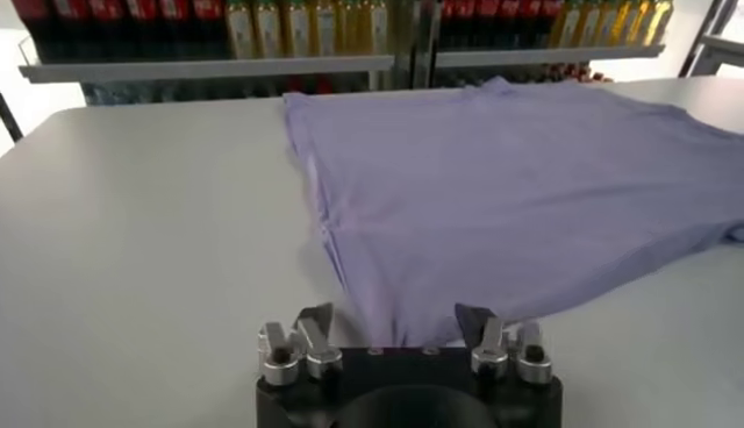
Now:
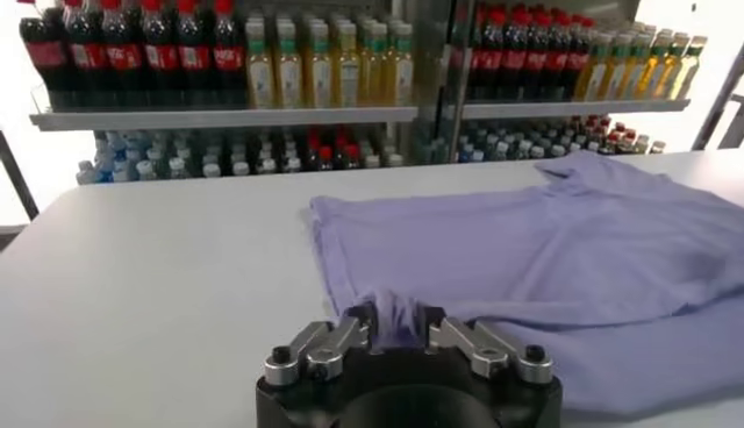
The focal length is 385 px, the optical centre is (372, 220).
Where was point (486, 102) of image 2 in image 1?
[461, 50]
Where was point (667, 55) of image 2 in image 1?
[640, 1]
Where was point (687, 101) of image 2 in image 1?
[662, 47]
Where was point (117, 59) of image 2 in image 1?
[100, 10]
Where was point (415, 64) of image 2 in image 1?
[390, 13]
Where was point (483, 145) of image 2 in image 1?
hidden
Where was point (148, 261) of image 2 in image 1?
[133, 159]
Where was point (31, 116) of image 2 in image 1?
[21, 68]
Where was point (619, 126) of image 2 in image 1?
[597, 75]
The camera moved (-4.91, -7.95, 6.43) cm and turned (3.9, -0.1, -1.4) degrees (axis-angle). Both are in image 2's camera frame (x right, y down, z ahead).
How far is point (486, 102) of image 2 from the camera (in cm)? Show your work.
Match in image 1: (461, 50)
Lens distortion: small
With the camera's turn undone = (461, 50) rotated by (-3.9, 0.1, 1.4) degrees = (463, 83)
Shift in x = 463 - 486 = -23 px
Pixels from centre = 463 - 372 = 91 px
Depth = (focal length · move right - pixels from centre · move ahead) / shift = (385 · (-4.91) - 91 · 6.43) / (-23) = (-1890.35 - 585.13) / (-23) = -2475.48 / (-23) = 107.6 cm
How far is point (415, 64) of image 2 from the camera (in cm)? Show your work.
Match in image 1: (390, 13)
Lens distortion: small
With the camera's turn undone = (390, 13) rotated by (-3.9, 0.1, 1.4) degrees = (395, 46)
Shift in x = 395 - 415 = -20 px
Pixels from centre = 395 - 372 = 23 px
Depth = (focal length · move right - pixels from centre · move ahead) / shift = (385 · (-4.91) - 23 · 6.43) / (-20) = (-1890.35 - 147.89) / (-20) = -2038.24 / (-20) = 101.9 cm
